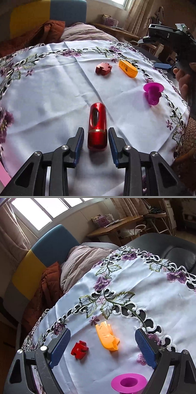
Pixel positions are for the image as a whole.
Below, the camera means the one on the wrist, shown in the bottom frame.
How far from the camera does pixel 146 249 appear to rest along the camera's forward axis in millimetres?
292

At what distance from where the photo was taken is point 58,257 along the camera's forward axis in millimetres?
752

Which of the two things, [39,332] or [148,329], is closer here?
[148,329]

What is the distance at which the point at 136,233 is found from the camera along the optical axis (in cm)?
70.1

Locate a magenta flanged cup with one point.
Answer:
(128, 383)

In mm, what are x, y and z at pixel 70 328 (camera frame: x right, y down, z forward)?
(-86, 98, 263)

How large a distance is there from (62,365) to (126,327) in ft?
0.697

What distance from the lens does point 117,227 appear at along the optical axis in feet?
2.006

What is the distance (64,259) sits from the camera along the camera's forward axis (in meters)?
0.778

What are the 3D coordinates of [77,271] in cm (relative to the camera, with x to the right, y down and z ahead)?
(-10.7, -12.8, 47.5)

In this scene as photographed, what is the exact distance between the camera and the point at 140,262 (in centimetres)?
26.9

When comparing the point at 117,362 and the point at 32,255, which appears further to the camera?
the point at 32,255

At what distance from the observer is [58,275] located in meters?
0.592

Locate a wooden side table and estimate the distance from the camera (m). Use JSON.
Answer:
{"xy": [115, 228], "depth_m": 0.609}

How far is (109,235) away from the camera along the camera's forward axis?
2.173ft

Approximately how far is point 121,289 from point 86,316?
121 millimetres

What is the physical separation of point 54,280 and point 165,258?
1.997 ft

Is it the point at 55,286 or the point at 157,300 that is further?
the point at 55,286

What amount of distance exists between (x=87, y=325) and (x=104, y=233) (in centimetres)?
74.1
